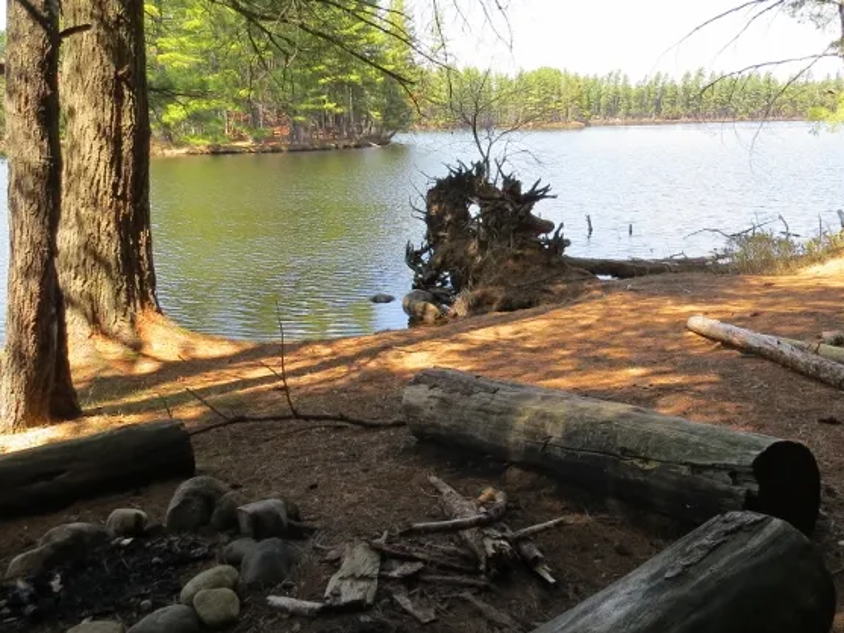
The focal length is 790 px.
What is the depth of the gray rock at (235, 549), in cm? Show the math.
Edges: (246, 537), (226, 563)
True size ≈ 13.7 cm
Size in the image = √((246 - 226)² + (563 - 537)²) = 33 px
Depth = focal length · true size / size in the image = 790 · 13.7 / 33 = 328.0 cm
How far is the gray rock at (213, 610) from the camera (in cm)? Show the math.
Edges: (192, 606), (240, 606)
True size ≈ 17.4 cm
Size in the image = 240 - 192 = 48 px
Depth = focal length · true size / size in the image = 790 · 17.4 / 48 = 286.4 cm
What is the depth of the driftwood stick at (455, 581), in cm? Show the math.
Edges: (420, 575), (490, 584)
True size ≈ 27.0 cm
Size in the image = √((490 - 420)² + (584 - 575)²) = 71 px
Depth = focal length · true size / size in the image = 790 · 27.0 / 71 = 300.4 cm
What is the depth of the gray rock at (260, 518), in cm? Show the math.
Edges: (236, 519), (290, 519)
True size ≈ 24.0 cm
Size in the image = 290 - 236 = 54 px
Depth = focal length · true size / size in the image = 790 · 24.0 / 54 = 351.1 cm
